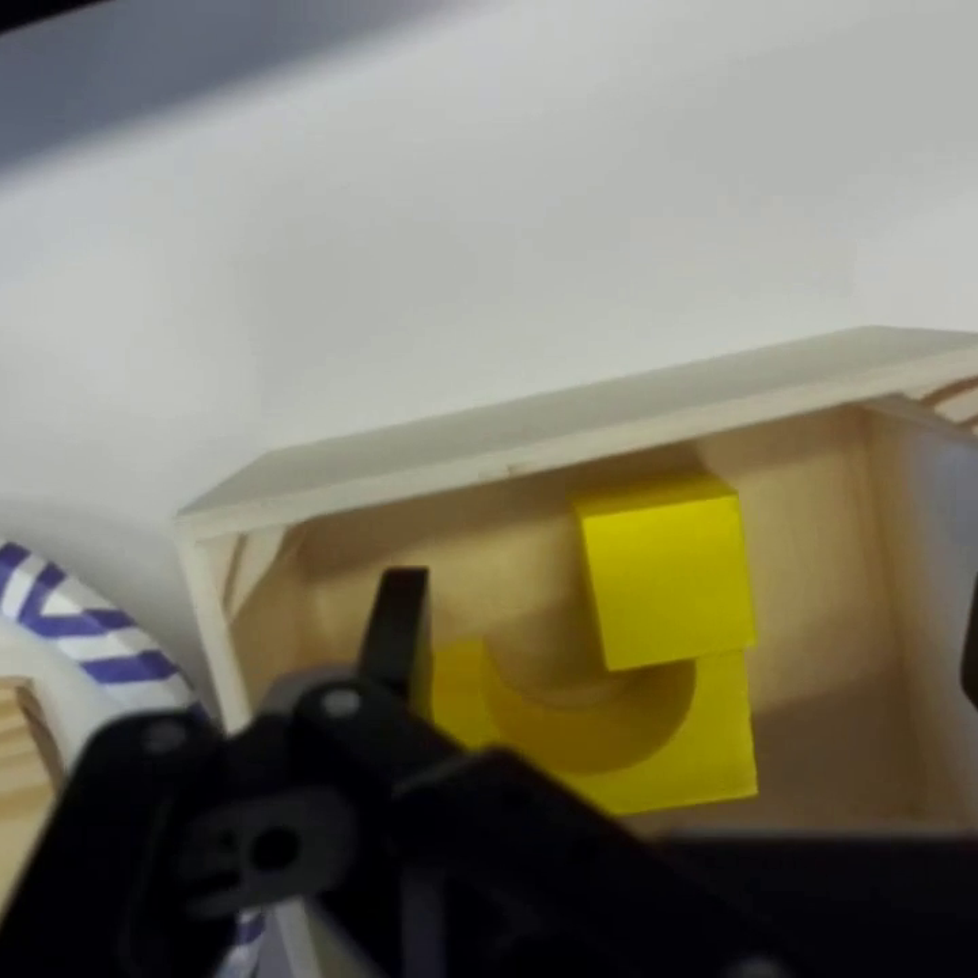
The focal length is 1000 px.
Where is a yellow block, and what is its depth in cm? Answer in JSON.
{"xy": [666, 554], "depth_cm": 17.9}
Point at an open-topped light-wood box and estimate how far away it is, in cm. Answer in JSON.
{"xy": [859, 425], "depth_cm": 20.9}
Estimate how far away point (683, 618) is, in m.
0.182
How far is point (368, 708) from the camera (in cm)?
11.5
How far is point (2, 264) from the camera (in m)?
0.202
